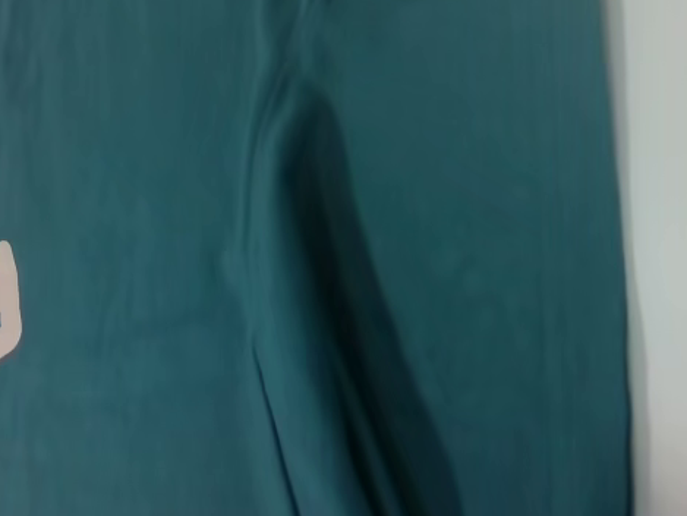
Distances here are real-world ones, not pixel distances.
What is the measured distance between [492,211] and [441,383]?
4.8cm

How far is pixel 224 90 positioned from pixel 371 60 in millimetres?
61

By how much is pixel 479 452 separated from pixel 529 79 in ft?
0.33

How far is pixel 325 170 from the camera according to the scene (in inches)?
10.70

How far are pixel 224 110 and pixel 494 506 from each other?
6.25 inches

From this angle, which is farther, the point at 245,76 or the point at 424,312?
the point at 245,76

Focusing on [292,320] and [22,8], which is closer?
[292,320]

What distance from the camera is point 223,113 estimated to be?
30.5 centimetres

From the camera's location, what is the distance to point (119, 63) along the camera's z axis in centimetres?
34.3

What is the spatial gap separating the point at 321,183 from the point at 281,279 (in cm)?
3.2

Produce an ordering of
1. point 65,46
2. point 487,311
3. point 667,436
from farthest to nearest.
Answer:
point 65,46
point 487,311
point 667,436

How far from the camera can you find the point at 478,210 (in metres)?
0.24

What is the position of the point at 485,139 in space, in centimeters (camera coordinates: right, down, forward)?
(3.9, -3.3, 24.5)

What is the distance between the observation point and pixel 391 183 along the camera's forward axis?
25.9 centimetres

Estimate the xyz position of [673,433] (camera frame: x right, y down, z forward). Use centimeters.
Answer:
(7.5, 4.0, 20.4)

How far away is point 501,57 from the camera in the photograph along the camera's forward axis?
24.6cm

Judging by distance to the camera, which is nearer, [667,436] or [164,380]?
[667,436]

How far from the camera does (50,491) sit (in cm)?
32.0

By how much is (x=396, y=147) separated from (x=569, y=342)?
78 millimetres

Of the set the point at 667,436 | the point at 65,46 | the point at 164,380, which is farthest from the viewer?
the point at 65,46

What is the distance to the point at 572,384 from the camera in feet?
0.72

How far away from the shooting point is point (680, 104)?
216mm

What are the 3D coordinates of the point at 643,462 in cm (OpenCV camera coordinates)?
(7.0, 4.7, 20.7)
